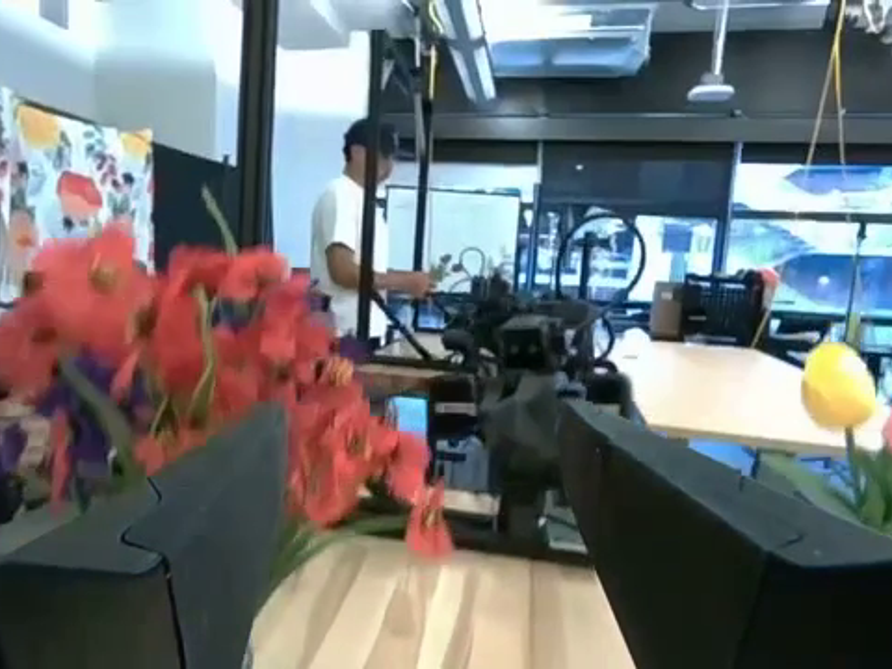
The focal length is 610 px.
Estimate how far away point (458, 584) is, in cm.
65.4
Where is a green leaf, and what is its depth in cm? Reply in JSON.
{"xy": [800, 476], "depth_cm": 38.4}
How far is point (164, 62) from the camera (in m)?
3.56
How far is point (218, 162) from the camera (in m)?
3.76
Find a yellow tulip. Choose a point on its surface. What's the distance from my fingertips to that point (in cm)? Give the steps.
Where the fingertips would meet: at (439, 432), depth ≈ 10.9 cm
Yellow tulip: at (837, 378), depth ≈ 32.3 cm
Forward = object depth − fingertip depth = 32.3 − 10.9 = 21.4 cm
Right of the fingertips ≈ 23.5 cm
Down from the fingertips ≈ 0.8 cm
Straight-line distance = √(forward² + right² + down²) = √(21.4² + 23.5² + 0.8²) = 31.8 cm
